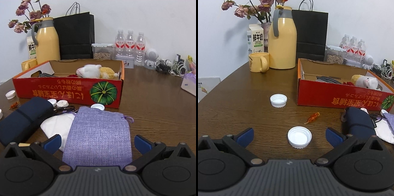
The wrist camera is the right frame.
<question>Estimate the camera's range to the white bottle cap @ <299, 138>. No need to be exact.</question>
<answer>18 centimetres</answer>
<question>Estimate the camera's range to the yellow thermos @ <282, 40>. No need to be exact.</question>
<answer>45 centimetres</answer>
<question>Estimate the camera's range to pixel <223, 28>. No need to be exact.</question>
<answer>60 centimetres</answer>
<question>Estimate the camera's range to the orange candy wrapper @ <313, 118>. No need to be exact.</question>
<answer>23 centimetres</answer>
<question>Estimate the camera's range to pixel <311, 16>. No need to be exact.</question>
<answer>50 centimetres</answer>
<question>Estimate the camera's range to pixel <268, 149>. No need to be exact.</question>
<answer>17 centimetres</answer>
